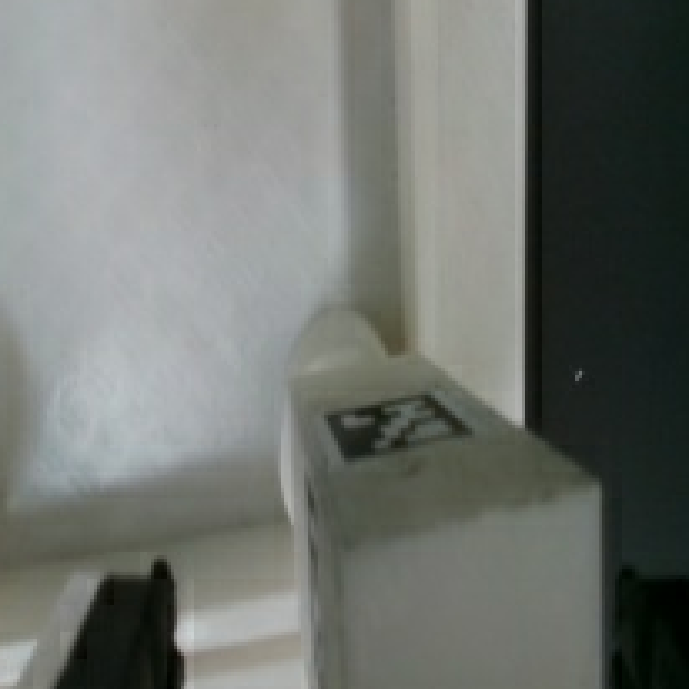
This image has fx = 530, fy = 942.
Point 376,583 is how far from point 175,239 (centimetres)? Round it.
10 cm
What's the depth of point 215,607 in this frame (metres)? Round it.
0.14 m
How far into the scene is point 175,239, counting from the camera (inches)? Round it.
6 in
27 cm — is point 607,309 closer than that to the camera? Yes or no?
yes
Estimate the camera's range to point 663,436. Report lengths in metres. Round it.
0.17 m
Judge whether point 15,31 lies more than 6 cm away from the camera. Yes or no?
yes
